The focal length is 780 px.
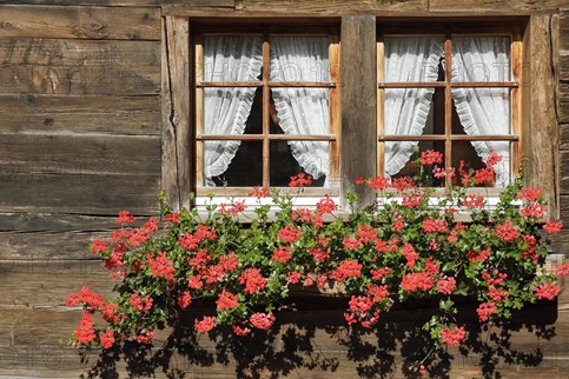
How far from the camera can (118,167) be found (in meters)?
4.10

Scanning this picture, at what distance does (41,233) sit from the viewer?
411 centimetres

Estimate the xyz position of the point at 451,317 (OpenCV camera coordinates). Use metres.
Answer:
(0.87, 0.67, 4.04)

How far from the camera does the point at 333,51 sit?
14.0 ft

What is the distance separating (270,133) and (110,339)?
1.39 meters

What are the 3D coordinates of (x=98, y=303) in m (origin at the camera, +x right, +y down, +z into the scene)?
(-0.92, 0.56, 3.88)

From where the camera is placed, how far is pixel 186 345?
4.10 metres

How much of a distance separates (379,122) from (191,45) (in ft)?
3.63

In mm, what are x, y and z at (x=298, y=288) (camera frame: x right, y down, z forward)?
(72, 504, 3937)

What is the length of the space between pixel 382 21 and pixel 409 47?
0.22m

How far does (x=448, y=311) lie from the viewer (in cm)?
387

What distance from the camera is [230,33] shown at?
4.27m

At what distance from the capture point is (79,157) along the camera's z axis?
4.09m

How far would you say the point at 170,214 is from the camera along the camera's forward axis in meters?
3.97

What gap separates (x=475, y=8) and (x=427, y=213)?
1.12m

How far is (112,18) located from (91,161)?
0.76 m

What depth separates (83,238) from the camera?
411 centimetres

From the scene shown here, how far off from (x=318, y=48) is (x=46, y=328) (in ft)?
6.86
